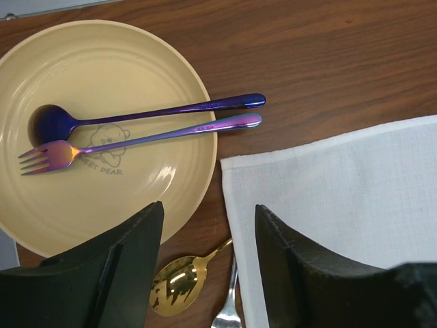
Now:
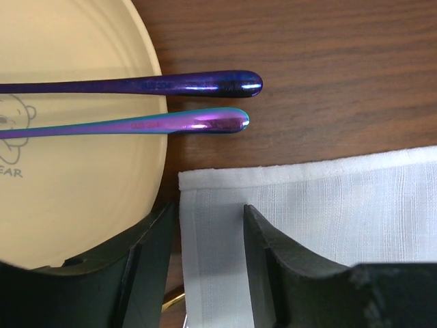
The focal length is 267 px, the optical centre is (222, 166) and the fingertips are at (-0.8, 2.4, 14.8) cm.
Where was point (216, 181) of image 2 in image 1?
[243, 163]
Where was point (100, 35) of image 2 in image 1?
[167, 85]
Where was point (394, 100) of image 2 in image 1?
[339, 103]
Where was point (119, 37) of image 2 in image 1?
[179, 84]
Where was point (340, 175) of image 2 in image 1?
[315, 151]
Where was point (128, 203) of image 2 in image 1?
[193, 178]
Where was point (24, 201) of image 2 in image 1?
[123, 189]
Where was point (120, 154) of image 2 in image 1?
[184, 151]
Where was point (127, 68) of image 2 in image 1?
[183, 101]
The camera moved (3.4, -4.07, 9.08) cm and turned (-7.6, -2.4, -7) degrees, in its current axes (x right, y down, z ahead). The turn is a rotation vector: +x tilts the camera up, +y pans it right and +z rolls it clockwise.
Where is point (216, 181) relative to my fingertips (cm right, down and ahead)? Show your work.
Same point in image 1: (243, 163)
Lens distortion: small
Without the rotation = (243, 163) rotated by (7.6, 2.4, 7) degrees = (257, 131)
Shift in y = 131 - 181 = -50 px
Pixels from centre = 131 - 166 = -35 px
Depth = (focal length * move down - pixels from centre * move ahead) / shift = (267 * (-4.07) - (-35) * 9.08) / (-50) = (-1086.69 - (-317.8)) / (-50) = -768.89 / (-50) = 15.4 cm
Right of the camera = (x - centre x) * depth / focal length = (216 - 222) * 15.4 / 267 = -0.3 cm
Down from the camera = (y - centre y) * depth / focal length = (181 - 166) * 15.4 / 267 = 0.9 cm
From the fingertips = (right, down, depth) - fingertips = (-0.3, 0.9, 15.4) - (-0.8, 2.4, 14.8) = (0.5, -1.5, 0.6) cm
Between the fingers? no
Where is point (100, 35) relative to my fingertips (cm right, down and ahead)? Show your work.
Same point in image 1: (167, 85)
Lens distortion: small
Without the rotation = (167, 85) rotated by (7.6, 2.4, 7) degrees = (189, 39)
Shift in x = 189 - 100 = 89 px
Pixels from centre = 189 - 222 = -33 px
Depth = (focal length * move right - pixels from centre * move ahead) / shift = (267 * 3.4 - (-33) * 9.08) / 89 = (907.8 - (-299.64)) / 89 = 1207.44 / 89 = 13.6 cm
Right of the camera ≈ -6.3 cm
Down from the camera ≈ -6.8 cm
From the fingertips = (right, down, depth) - fingertips = (-6.3, -6.8, 13.6) - (-0.8, 2.4, 14.8) = (-5.5, -9.2, -1.2) cm
Between the fingers? no
